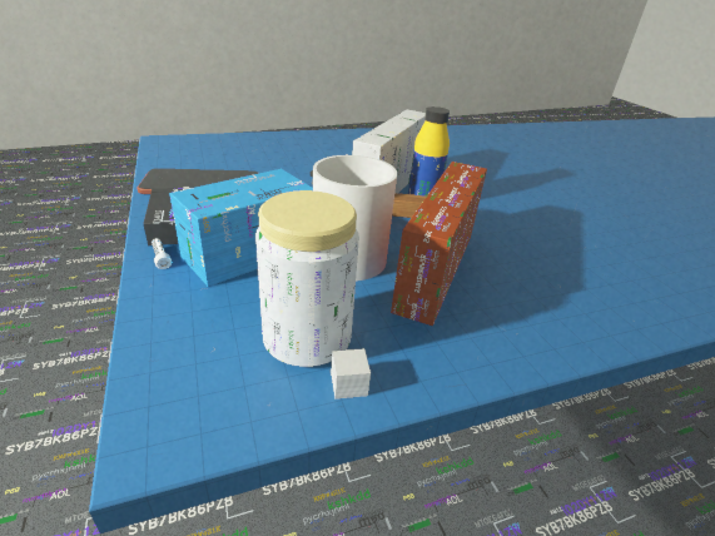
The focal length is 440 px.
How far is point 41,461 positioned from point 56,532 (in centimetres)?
19.3

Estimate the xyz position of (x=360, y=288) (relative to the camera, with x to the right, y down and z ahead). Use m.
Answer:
(0.003, 0.021, 0.453)

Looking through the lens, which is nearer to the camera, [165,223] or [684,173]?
[165,223]

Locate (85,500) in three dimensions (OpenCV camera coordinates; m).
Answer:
(-0.586, 0.501, 0.960)

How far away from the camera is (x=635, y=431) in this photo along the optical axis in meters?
1.21

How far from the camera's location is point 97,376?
1240 millimetres

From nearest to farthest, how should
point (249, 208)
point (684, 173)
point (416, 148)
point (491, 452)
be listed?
point (249, 208)
point (416, 148)
point (684, 173)
point (491, 452)

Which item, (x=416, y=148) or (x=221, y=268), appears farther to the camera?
(x=416, y=148)

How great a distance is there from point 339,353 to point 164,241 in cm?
26.9

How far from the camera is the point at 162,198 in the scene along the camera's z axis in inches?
20.73

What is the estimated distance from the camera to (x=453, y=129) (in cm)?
95.3

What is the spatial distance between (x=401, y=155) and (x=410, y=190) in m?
0.05

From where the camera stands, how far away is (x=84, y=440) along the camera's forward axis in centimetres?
107.7

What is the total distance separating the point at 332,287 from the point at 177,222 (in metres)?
0.22

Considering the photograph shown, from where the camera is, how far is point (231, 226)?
421 mm

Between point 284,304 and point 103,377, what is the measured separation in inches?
45.69

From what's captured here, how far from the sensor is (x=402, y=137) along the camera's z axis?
1.957 ft

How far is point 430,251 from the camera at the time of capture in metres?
0.37

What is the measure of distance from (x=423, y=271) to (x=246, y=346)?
0.17 meters

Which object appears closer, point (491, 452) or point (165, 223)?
point (165, 223)

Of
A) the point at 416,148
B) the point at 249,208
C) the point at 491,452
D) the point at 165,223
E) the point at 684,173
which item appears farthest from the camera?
the point at 491,452

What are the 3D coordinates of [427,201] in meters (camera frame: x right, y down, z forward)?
(0.067, -0.064, 0.422)

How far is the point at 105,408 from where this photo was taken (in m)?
0.32
